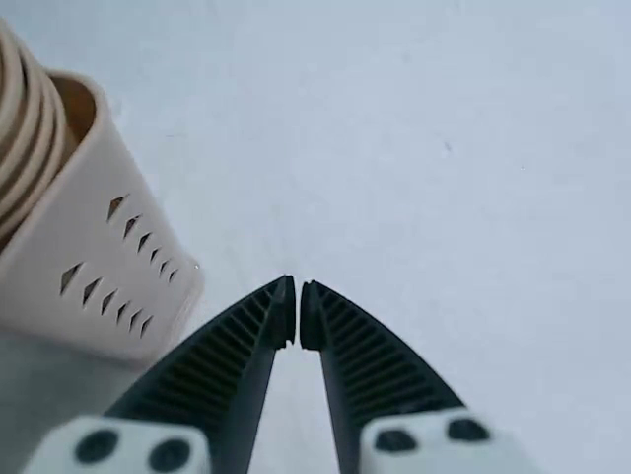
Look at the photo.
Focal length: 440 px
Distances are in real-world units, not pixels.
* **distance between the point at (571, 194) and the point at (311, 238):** 0.187 meters.
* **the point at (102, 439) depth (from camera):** 0.074 meters.
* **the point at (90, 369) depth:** 0.248 meters.
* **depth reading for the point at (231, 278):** 0.275 meters.
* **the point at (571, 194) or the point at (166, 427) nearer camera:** The point at (166, 427).
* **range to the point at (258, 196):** 0.298 meters.
